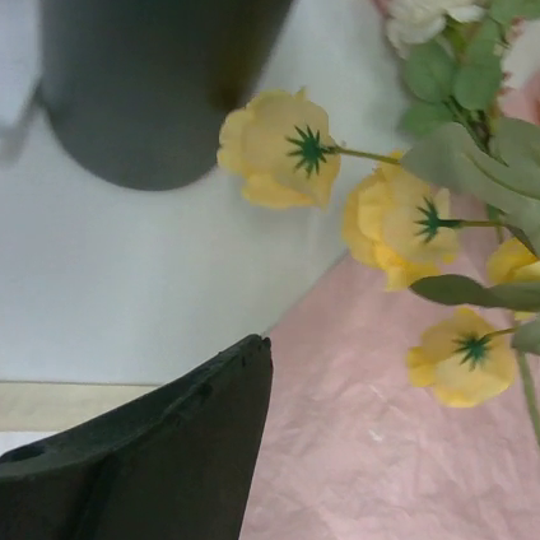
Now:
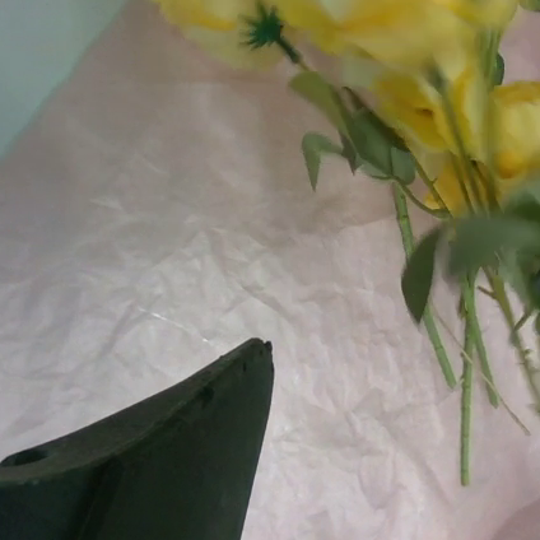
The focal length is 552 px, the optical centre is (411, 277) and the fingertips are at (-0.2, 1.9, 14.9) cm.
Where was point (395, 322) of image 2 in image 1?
[514, 434]
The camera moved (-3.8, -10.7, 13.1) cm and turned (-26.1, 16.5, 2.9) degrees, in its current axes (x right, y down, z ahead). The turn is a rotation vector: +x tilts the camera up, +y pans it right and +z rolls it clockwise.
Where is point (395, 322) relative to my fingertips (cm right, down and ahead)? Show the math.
Match in image 1: (514, 434)
Lens distortion: small
With the camera's turn undone = (514, 434) rotated by (26.1, -16.5, -2.9) degrees = (352, 174)
Disparity in y = 174 - 322 = -148 px
Pixels from centre = 174 - 277 = -103 px
Depth = (focal length · move down - pixels from centre · move ahead) / disparity = (552 · (-10.7) - (-103) · 13.1) / (-148) = (-5906.4 - (-1349.3)) / (-148) = -4557.1 / (-148) = 30.8 cm
Right of the camera = (x - centre x) · depth / focal length = (395 - 411) · 30.8 / 552 = -0.9 cm
Down from the camera = (y - centre y) · depth / focal length = (322 - 277) · 30.8 / 552 = 2.5 cm
From the fingertips = (right, down, depth) - fingertips = (-0.9, 2.5, 30.8) - (-0.2, 1.9, 14.9) = (-0.7, 0.6, 15.9) cm
Between the fingers? no
